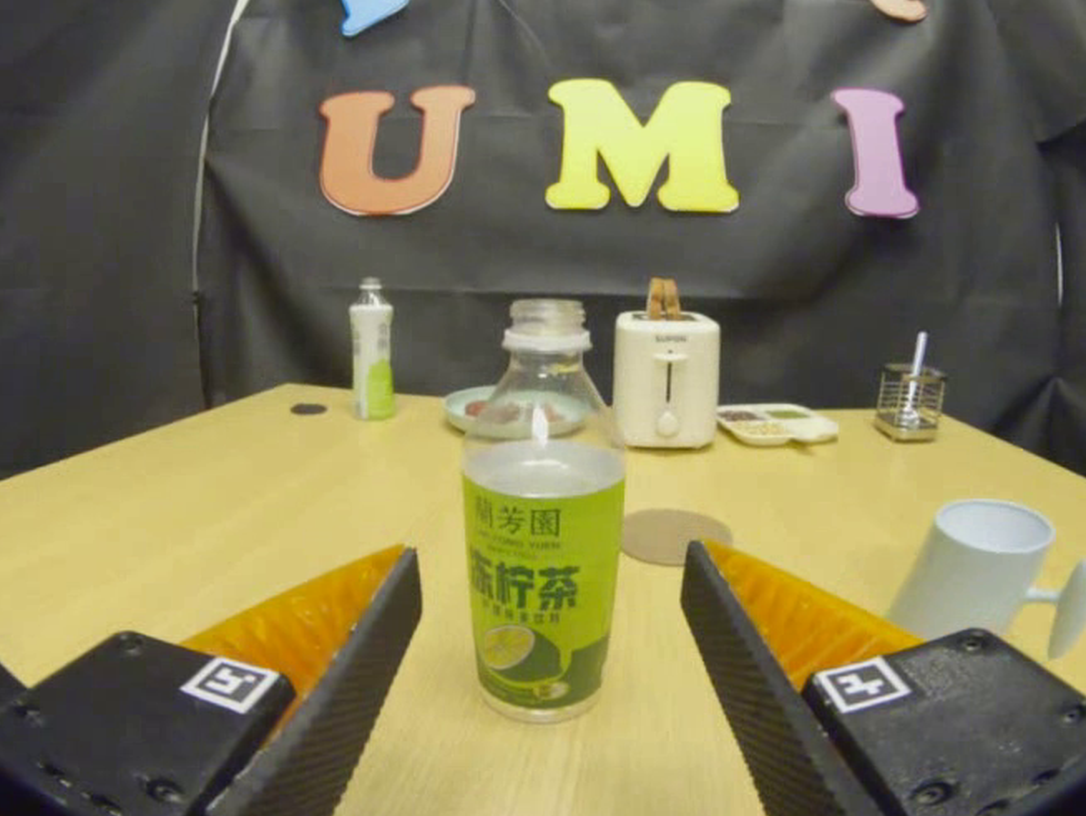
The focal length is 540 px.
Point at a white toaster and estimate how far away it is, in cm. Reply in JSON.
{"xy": [665, 378], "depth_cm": 59.5}
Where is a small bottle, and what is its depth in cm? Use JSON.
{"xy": [374, 348], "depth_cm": 68.7}
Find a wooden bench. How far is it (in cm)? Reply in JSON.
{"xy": [146, 529], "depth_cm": 30.5}
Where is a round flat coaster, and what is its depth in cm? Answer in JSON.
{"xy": [673, 537], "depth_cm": 38.5}
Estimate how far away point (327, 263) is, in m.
0.91
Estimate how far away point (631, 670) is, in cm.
22.7
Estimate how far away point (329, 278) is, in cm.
91.5
